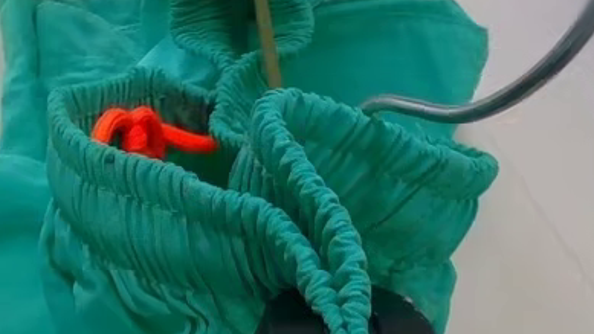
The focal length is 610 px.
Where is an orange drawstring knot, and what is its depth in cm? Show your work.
Location: (138, 128)
Edge pixels: (100, 117), (211, 152)
Apparent span = sqrt((211 - 100)**2 + (152 - 117)**2) = 116 px
Actual span ~ 2.6 cm
Depth = focal length * actual span / apparent span = 610 * 2.6 / 116 = 13.7 cm
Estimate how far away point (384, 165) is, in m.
0.103
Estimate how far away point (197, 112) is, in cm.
16.0
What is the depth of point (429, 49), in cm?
26.7
